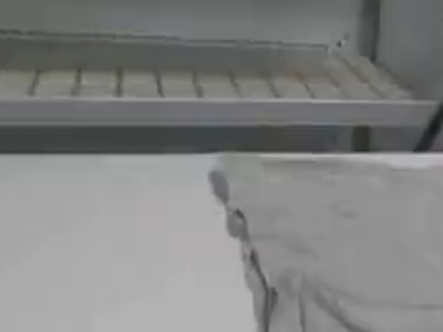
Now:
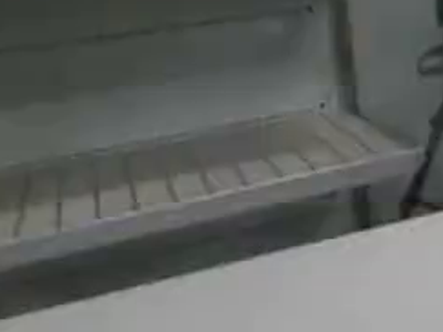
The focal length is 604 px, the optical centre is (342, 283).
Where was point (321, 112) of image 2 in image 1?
[337, 50]
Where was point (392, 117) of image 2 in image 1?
[410, 73]
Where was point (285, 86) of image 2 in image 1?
[306, 14]
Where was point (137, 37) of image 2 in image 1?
out of view
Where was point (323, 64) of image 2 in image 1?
[350, 0]
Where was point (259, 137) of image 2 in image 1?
[267, 59]
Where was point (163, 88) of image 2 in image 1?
out of view
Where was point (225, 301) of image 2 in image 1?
[176, 184]
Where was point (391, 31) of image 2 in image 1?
out of view
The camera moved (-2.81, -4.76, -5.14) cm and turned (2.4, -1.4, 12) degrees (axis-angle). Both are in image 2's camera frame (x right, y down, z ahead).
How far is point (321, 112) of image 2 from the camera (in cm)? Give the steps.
In image 1: (337, 50)
Lens distortion: small
With the camera's turn undone = (337, 50) rotated by (-2.4, 1.4, -12) degrees = (307, 83)
Shift in y = 83 − 112 = -29 px
Pixels from centre = 83 − 283 = -200 px
Depth = (focal length × move down − pixels from centre × move ahead) ÷ shift = (604 × (-4.76) − (-200) × (-5.14)) ÷ (-29) = (-2875.04 − 1028) ÷ (-29) = -3903.04 ÷ (-29) = 134.6 cm
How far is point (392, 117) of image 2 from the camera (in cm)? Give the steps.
In image 1: (410, 73)
Lens distortion: small
With the camera's turn undone = (410, 73) rotated by (-2.4, 1.4, -12) degrees = (382, 89)
Shift in y = 89 − 117 = -28 px
Pixels from centre = 89 − 283 = -194 px
Depth = (focal length × move down − pixels from centre × move ahead) ÷ shift = (604 × (-4.76) − (-194) × (-5.14)) ÷ (-28) = (-2875.04 − 997.16) ÷ (-28) = -3872.2 ÷ (-28) = 138.3 cm
